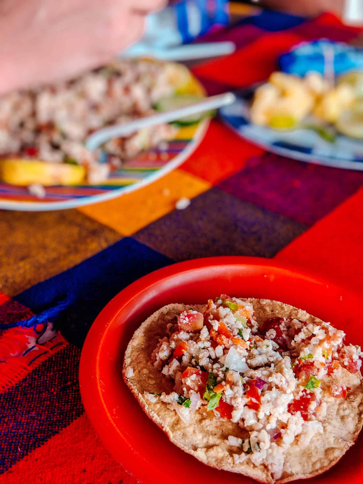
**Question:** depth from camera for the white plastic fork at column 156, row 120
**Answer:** 50.0 cm

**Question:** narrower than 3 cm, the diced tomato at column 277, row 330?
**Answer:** yep

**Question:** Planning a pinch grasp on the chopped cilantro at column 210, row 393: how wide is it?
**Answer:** 0.8 cm

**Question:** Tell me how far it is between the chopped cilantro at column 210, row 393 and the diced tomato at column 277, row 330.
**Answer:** 5.1 cm

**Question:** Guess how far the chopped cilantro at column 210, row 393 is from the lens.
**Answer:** 31.3 cm

